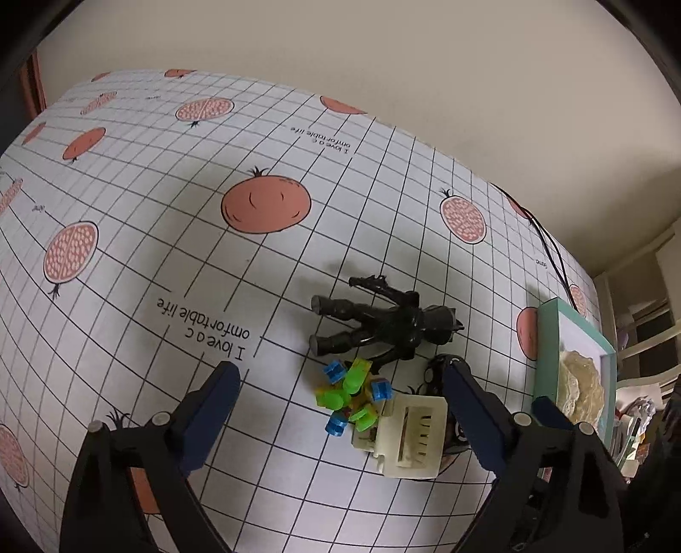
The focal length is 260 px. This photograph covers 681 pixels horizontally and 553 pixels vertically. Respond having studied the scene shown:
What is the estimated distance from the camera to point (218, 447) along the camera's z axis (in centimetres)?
12.0

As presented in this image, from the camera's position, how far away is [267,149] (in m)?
0.213

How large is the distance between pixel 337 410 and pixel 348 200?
16.5 centimetres

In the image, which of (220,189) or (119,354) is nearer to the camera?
(119,354)

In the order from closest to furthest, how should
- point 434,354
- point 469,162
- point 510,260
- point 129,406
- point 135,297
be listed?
1. point 129,406
2. point 135,297
3. point 434,354
4. point 510,260
5. point 469,162

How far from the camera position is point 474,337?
0.639ft

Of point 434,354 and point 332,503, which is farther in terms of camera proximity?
point 434,354

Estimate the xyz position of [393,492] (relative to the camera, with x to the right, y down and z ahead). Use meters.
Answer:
(0.036, 0.132, 0.133)

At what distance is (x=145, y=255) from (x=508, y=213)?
402mm

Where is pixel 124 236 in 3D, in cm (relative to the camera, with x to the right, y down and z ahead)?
(-16.4, -4.3, 14.6)

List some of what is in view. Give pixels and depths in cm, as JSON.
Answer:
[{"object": "cream block", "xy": [404, 436], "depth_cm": 12.6}]

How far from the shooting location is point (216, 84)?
0.246 m

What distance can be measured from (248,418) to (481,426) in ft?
0.394

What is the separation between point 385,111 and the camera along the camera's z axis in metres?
0.329

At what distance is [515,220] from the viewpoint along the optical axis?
289 mm

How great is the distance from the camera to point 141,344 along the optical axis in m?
0.127

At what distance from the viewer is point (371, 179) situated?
0.231 meters

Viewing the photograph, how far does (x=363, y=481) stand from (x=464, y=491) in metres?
0.090
